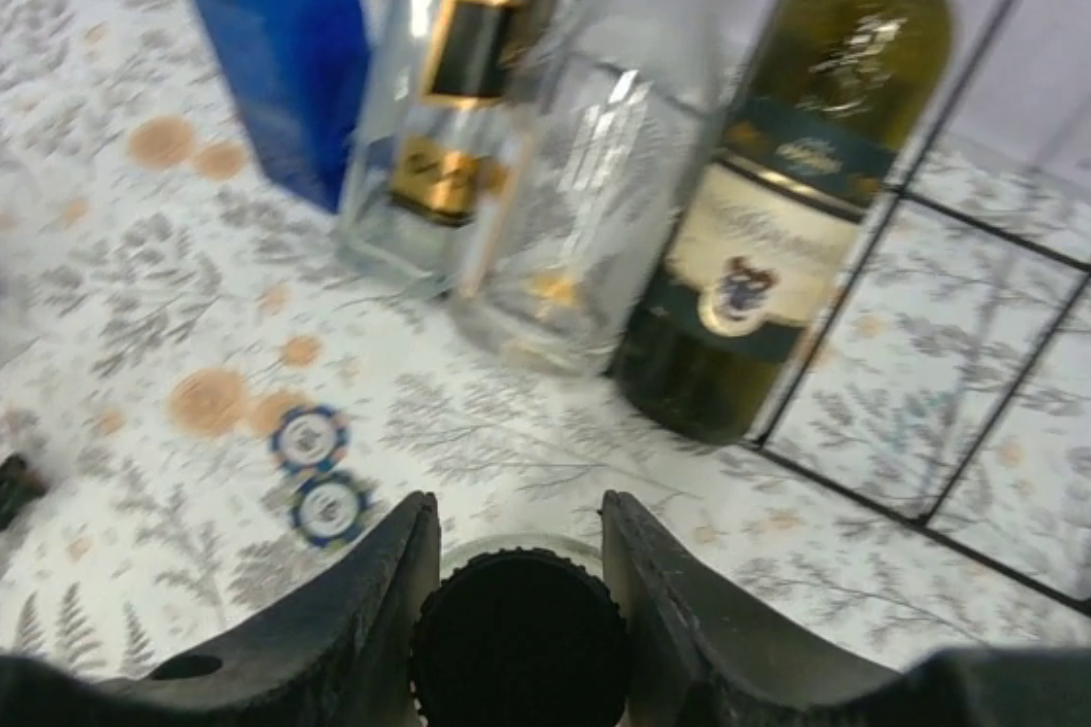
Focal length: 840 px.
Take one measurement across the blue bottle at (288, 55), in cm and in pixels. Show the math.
Real span ~ 7.3 cm
Edge pixels: (227, 80), (362, 26)
Span in pixels = sqrt((362 - 227)**2 + (80 - 26)**2) = 145 px
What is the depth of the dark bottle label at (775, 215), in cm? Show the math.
Real span ~ 10.0 cm
Edge pixels: (712, 345), (822, 120)
Span in pixels = sqrt((822 - 712)**2 + (345 - 120)**2) = 250 px
Depth = focal length * real span / span in pixels = 840 * 10.0 / 250 = 33.6 cm
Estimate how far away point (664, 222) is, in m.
0.377
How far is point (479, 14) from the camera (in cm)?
36.8
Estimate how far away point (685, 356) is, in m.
0.376
